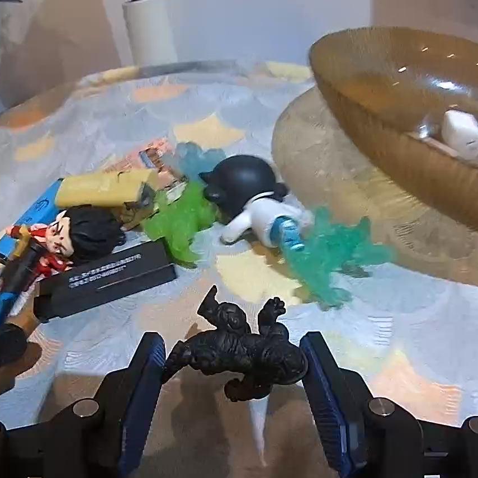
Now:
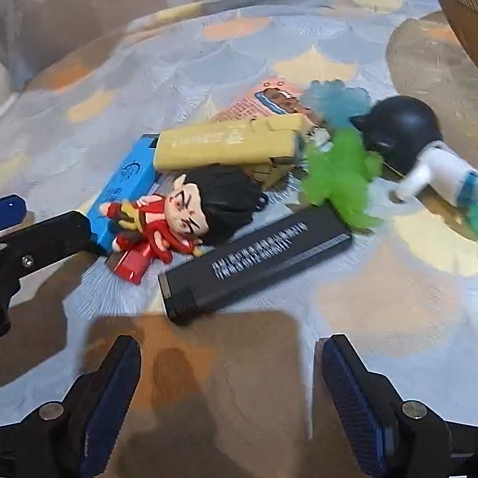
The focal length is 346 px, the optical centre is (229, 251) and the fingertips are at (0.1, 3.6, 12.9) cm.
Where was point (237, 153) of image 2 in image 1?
[103, 197]
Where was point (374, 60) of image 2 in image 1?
[264, 125]
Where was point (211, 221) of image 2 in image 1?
[75, 246]
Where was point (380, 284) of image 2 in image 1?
[186, 308]
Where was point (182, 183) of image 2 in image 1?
[61, 216]
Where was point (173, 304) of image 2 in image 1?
[38, 303]
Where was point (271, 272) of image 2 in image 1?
[106, 288]
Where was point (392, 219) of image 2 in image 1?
[216, 257]
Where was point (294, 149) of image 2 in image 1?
[138, 196]
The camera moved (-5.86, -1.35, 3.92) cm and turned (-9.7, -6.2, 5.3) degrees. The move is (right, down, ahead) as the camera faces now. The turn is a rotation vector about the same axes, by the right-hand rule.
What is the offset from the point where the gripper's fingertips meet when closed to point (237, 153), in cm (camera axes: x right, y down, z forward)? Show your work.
Match in image 1: (103, 197)
Lens distortion: too large to triangulate
Depth ≈ 14.7 cm
Right of the camera = (x − centre x) × depth ÷ focal length = (237 − 229) × 14.7 ÷ 346 = 0.3 cm
Down from the camera = (y − centre y) × depth ÷ focal length = (153 − 251) × 14.7 ÷ 346 = -4.2 cm
Offset = (right, down, depth) − fingertips = (0.3, -4.2, 14.7) − (0.1, 3.6, 12.9) = (0.2, -7.8, 1.8) cm
Would closing now pinch that exact spot? no
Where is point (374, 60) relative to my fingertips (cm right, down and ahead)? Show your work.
Match in image 1: (264, 125)
Lens distortion: too large to triangulate
Depth ≈ 20.1 cm
Right of the camera ≈ 10.3 cm
Down from the camera ≈ -13.5 cm
Offset = (right, down, depth) − fingertips = (10.3, -13.5, 20.1) − (0.1, 3.6, 12.9) = (10.2, -17.1, 7.2) cm
Would closing now pinch that exact spot? no
